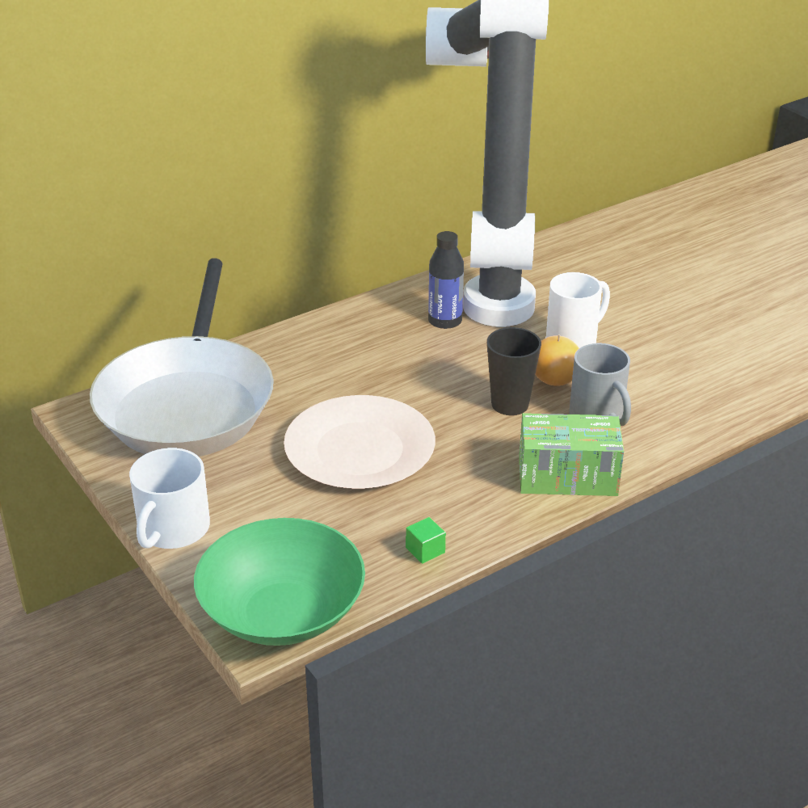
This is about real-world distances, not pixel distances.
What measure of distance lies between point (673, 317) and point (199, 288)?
768 millimetres

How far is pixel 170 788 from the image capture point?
2008 millimetres

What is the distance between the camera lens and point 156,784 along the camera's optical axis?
201.4cm

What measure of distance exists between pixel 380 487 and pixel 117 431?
0.340m

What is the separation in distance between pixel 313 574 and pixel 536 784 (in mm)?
341

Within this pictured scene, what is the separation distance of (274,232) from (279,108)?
215 mm

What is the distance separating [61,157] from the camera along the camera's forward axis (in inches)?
74.93

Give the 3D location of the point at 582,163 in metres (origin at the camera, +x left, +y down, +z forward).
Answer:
(-0.343, -0.463, 2.532)

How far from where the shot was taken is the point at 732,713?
1.662 m

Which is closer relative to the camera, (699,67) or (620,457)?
(620,457)

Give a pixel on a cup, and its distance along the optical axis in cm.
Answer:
(512, 368), 170.2 cm

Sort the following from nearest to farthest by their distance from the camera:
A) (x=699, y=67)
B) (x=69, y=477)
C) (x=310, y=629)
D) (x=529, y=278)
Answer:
(x=310, y=629)
(x=529, y=278)
(x=69, y=477)
(x=699, y=67)

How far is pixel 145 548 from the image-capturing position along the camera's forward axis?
1.512 meters

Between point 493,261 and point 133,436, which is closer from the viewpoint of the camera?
point 133,436

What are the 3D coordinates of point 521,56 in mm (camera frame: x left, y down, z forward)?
(-158, -467, 1763)

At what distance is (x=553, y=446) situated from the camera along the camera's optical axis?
1589 millimetres

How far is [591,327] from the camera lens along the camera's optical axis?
1837 mm

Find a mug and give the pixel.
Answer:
(170, 510)

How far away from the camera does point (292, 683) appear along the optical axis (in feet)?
7.139
